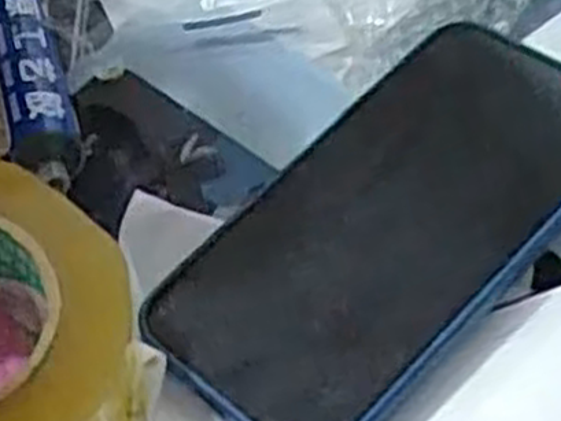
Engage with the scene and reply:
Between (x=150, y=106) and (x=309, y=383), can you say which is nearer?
(x=309, y=383)

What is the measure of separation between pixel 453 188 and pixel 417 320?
50mm

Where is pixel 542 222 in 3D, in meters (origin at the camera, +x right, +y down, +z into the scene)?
(0.079, 0.004, 0.335)

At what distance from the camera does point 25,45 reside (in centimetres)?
38.5

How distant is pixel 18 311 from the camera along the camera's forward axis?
0.34 metres

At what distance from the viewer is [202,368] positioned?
32.1cm

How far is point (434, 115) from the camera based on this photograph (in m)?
0.37

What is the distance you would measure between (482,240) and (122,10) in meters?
0.18

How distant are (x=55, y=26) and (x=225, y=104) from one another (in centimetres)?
7.4

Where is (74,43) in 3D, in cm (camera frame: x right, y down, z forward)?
(-7.9, -6.4, 41.0)

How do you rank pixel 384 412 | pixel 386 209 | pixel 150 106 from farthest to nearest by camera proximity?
1. pixel 150 106
2. pixel 386 209
3. pixel 384 412

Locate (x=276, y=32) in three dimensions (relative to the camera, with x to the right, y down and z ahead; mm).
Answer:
(-2, -68, 412)

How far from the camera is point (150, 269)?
1.134 feet

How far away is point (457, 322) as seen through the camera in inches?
12.57

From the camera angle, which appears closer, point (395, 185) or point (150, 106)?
point (395, 185)

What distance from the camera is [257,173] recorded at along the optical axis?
0.37 meters

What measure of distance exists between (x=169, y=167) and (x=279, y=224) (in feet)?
0.17

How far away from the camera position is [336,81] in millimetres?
397

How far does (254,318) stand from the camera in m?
0.33

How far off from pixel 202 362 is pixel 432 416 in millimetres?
69

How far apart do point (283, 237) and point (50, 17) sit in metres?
0.14

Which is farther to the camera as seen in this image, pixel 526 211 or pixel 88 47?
pixel 88 47

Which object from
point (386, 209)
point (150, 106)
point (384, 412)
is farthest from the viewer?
point (150, 106)
